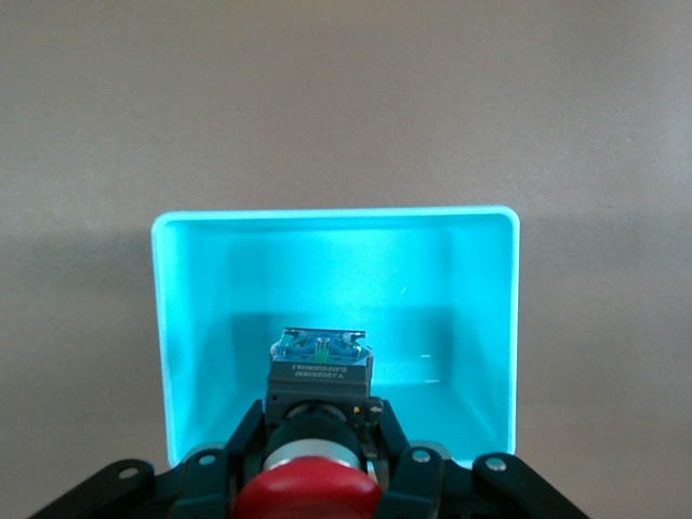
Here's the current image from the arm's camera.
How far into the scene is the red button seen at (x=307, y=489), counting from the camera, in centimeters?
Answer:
The camera is 10.1 centimetres from the red button seen at (x=307, y=489).
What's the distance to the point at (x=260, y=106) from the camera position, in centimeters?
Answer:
It's roughly 22.5 centimetres from the lens.
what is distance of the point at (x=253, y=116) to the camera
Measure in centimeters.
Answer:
The depth is 22.6 centimetres.
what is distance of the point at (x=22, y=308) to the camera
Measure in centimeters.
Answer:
Roughly 23.5 centimetres.
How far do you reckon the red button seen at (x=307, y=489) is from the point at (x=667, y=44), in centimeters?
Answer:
approx 27.9 centimetres
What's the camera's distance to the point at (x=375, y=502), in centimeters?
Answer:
Its depth is about 10.1 centimetres.
